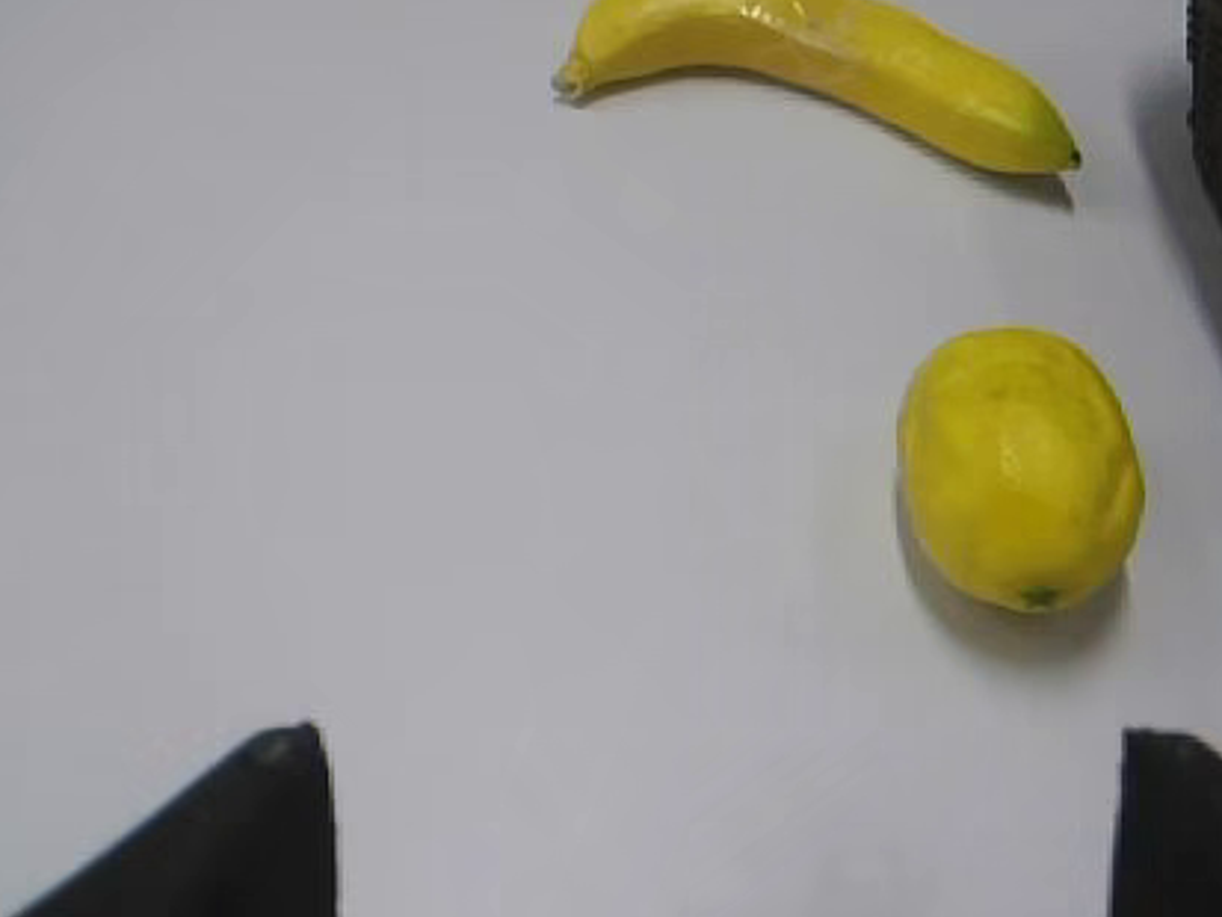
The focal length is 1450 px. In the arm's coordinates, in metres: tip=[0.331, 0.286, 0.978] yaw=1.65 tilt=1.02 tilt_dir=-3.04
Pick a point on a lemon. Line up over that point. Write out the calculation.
Lemon: at (1022, 468)
Spot straight below the gripper: below the picture
Error right in the picture ≈ 0.068 m
Error up in the picture ≈ 0.153 m
Picture right, in the arm's axes = (cos(yaw), sin(yaw)) = (cos(1.65), sin(1.65)) = (-0.079, 0.997)
Picture up, in the arm's axes = (-sin(yaw), cos(yaw)) = (-0.997, -0.079)
Move = error right × picture right + error up × picture up = 0.068 × (-0.079, 0.997) + 0.153 × (-0.997, -0.079) = (-0.158, 0.056) m
Goal = tip + move = (0.331, 0.286) + (-0.158, 0.056) = (0.173, 0.342) m
Length of the move = √((-0.158)² + 0.056²) = 0.168 m
Lined up before moving (within 0.02 m)? 0.168 ≥ 0.02, so no
